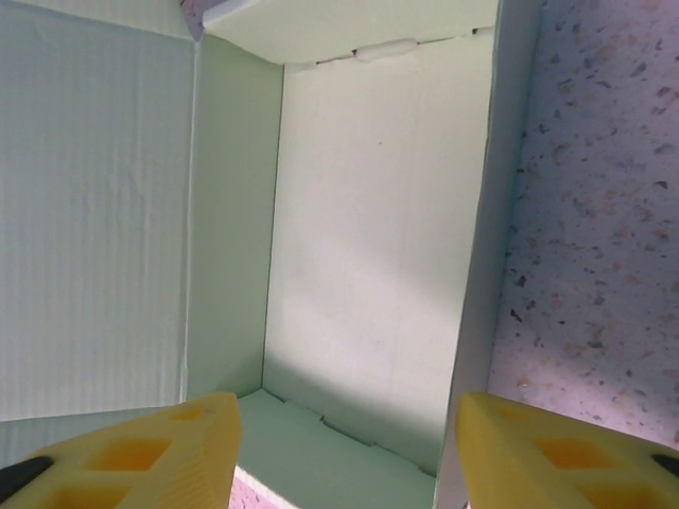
Q1. How should I move — left/right, up/down — so the gripper aims at the box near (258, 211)? Use mm.
A1. left by 37 mm and up by 12 mm

Q2. With 200 mm more along my pointing direction, would I still be short of the box? Write 1 for yes and 0 for no.
A2. 0

